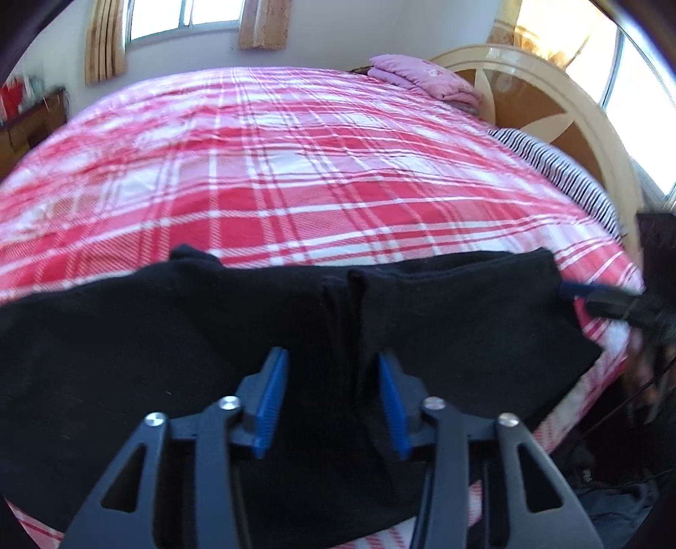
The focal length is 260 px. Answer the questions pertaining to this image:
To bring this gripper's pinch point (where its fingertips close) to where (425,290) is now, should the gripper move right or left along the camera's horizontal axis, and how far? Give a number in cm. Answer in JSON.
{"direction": "right", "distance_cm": 5.1}

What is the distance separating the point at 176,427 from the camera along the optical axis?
0.064 m

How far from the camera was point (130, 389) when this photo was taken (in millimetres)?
89

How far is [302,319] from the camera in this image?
0.387ft

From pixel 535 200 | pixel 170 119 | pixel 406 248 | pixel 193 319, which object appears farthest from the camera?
pixel 535 200

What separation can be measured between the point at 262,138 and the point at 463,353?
0.317 metres

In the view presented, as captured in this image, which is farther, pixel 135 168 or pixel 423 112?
pixel 423 112

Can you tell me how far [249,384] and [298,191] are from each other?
180mm

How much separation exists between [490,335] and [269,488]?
6.01 inches

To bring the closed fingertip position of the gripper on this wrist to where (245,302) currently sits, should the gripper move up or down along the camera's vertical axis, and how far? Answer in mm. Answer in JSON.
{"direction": "up", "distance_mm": 28}

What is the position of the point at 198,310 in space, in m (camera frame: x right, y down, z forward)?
(-0.064, 0.011, 0.114)

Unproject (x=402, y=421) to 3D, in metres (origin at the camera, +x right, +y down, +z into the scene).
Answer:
(0.022, 0.040, 0.069)

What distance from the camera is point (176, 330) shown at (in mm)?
109

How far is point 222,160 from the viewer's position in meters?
0.232

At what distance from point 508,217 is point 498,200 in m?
0.041

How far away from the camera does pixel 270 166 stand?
238 millimetres

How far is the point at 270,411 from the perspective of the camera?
7.9 cm

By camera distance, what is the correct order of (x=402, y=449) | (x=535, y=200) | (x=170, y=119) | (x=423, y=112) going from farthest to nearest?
1. (x=423, y=112)
2. (x=535, y=200)
3. (x=170, y=119)
4. (x=402, y=449)

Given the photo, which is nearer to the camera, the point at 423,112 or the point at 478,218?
the point at 478,218

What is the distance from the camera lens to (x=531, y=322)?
0.159 metres

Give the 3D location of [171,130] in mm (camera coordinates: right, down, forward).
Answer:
(-234, -233, 276)

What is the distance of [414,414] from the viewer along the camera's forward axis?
2.74 inches

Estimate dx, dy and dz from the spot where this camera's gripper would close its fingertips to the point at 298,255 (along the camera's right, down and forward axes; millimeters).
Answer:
(-20, -56, 39)

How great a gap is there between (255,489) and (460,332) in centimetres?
13.5

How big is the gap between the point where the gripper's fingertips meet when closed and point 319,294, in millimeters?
33

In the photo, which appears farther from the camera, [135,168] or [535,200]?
[535,200]

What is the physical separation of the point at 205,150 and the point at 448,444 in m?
0.323
